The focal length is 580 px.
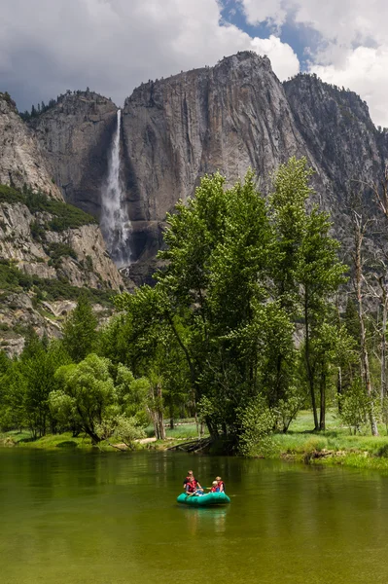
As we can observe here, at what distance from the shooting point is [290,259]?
1917 inches

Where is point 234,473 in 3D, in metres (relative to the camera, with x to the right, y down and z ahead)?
(2.50, 11.11, 35.44)

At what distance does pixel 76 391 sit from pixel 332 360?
3376 centimetres

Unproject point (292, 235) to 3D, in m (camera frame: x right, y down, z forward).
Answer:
(8.33, -4.82, 49.06)

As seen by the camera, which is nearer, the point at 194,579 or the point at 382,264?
the point at 194,579

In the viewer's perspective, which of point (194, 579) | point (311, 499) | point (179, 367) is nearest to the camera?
point (194, 579)

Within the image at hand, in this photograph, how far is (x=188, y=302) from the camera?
170 ft

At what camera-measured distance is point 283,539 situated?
18375 mm

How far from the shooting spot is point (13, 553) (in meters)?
18.0

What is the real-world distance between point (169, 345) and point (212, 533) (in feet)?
113

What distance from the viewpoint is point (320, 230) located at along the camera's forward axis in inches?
1881

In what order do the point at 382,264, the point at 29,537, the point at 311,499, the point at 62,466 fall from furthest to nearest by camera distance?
1. the point at 62,466
2. the point at 382,264
3. the point at 311,499
4. the point at 29,537

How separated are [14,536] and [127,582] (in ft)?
25.8

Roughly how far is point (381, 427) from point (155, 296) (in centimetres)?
2125

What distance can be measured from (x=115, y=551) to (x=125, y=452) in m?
42.7

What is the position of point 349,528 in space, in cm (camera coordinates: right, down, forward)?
(528, 800, 1962)

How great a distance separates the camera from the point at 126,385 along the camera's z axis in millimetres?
68062

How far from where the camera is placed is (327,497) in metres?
25.3

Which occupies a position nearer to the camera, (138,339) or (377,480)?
(377,480)

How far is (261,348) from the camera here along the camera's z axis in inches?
1815

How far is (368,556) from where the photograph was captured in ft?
52.4

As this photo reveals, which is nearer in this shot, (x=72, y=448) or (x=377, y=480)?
(x=377, y=480)

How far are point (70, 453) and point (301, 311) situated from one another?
30.1 m
